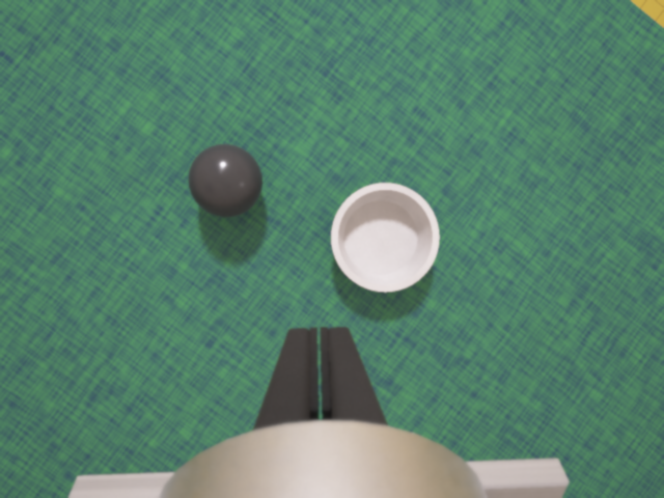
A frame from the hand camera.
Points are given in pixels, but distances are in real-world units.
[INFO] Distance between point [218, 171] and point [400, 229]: 144 millimetres
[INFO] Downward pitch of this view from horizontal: 87°
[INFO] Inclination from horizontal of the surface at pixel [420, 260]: 73°
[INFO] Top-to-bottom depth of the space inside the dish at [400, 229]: 22 millimetres
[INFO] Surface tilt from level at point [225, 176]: 9°
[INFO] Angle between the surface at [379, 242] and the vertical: 90°
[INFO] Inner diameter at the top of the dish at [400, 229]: 70 millimetres
